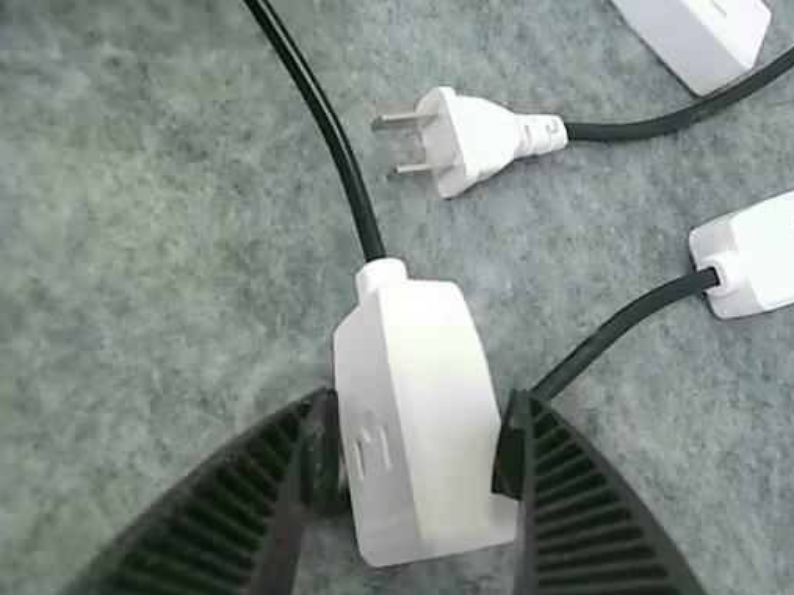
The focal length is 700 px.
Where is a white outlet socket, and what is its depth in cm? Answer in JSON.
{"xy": [411, 338], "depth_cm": 12.7}
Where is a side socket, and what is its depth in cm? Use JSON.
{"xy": [779, 251], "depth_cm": 19.7}
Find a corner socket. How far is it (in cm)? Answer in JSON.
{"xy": [683, 3], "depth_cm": 20.5}
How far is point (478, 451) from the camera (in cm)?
12.5
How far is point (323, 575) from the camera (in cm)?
13.6
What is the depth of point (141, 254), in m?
0.134
